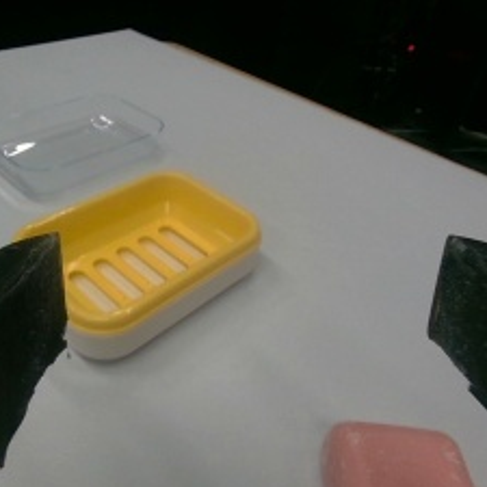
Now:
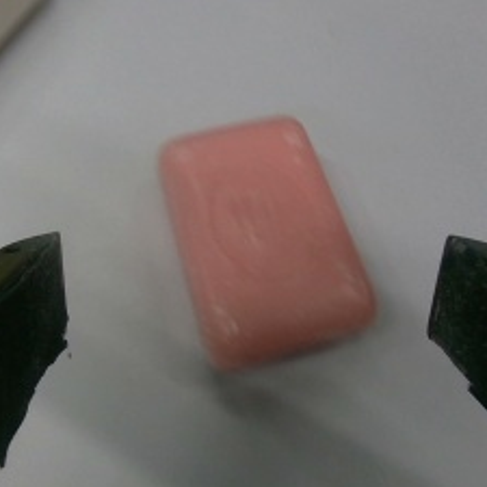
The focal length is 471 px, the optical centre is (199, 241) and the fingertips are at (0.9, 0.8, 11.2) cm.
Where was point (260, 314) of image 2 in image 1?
out of view
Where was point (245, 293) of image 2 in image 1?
out of view
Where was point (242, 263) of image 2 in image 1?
out of view
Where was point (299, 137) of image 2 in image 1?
[455, 454]
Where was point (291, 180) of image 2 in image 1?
out of view
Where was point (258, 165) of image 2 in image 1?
[419, 468]
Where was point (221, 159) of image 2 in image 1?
[387, 451]
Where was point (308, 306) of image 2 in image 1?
out of view
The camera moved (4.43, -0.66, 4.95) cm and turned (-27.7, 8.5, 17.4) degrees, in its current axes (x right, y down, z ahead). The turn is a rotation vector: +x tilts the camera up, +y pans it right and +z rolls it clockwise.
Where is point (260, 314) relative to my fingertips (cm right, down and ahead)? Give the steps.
Same point in image 1: out of view, so can't triangulate
Depth by eye ≈ 13.3 cm
Right of the camera = (x − centre x) × depth / focal length = (260 − 199) × 13.3 / 471 = 1.7 cm
Down from the camera = (y − centre y) × depth / focal length = (314 − 241) × 13.3 / 471 = 2.1 cm
From the fingertips = (right, down, depth) − fingertips = (1.7, 2.1, 13.3) − (0.9, 0.8, 11.2) = (0.8, 1.3, 2.1) cm
Would the fingertips close on that exact spot? no
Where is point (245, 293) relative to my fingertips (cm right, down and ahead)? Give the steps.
Same point in image 1: out of view, so can't triangulate
Depth by eye ≈ 13.6 cm
Right of the camera = (x − centre x) × depth / focal length = (245 − 199) × 13.6 / 471 = 1.3 cm
Down from the camera = (y − centre y) × depth / focal length = (293 − 241) × 13.6 / 471 = 1.5 cm
From the fingertips = (right, down, depth) − fingertips = (1.3, 1.5, 13.6) − (0.9, 0.8, 11.2) = (0.4, 0.7, 2.4) cm
Would the fingertips close on that exact spot? no
